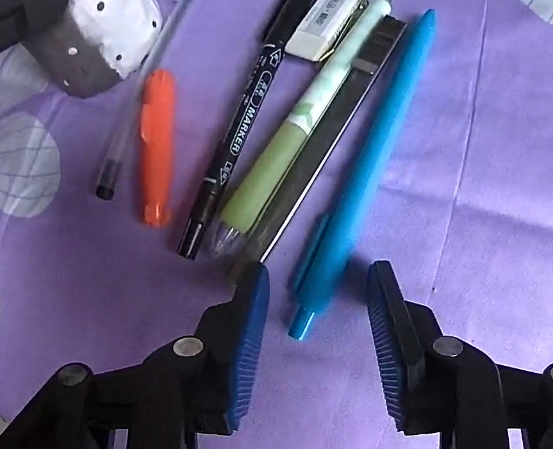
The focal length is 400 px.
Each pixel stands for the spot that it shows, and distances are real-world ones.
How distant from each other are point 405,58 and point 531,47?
0.065 m

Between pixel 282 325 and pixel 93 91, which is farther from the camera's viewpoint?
pixel 93 91

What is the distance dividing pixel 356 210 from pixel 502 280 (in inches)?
2.25

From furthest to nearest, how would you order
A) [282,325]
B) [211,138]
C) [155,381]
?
[211,138] → [282,325] → [155,381]

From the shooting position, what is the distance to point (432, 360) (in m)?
0.074

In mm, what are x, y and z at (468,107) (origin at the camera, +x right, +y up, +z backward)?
(75, 45, -137)

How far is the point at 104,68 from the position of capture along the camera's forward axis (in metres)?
0.164

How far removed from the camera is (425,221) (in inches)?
5.14

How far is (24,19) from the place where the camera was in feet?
0.357

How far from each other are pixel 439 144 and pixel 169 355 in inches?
4.56

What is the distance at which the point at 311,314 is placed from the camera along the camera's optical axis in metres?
0.128

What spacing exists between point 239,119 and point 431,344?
0.108 meters

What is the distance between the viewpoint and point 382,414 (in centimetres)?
11.7

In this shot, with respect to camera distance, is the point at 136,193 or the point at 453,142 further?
the point at 136,193

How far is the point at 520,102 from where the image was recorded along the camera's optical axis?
5.23 inches

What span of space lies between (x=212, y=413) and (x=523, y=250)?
0.113 meters

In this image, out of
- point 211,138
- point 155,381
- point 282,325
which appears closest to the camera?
point 155,381

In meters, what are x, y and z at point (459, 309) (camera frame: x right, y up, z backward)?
(0.060, -0.030, -0.120)

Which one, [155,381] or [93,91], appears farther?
[93,91]

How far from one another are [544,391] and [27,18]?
186 mm

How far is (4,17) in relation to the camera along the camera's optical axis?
0.332 feet

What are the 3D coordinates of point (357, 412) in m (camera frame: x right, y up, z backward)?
(0.025, -0.063, -0.119)

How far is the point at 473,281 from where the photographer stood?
12.2 centimetres
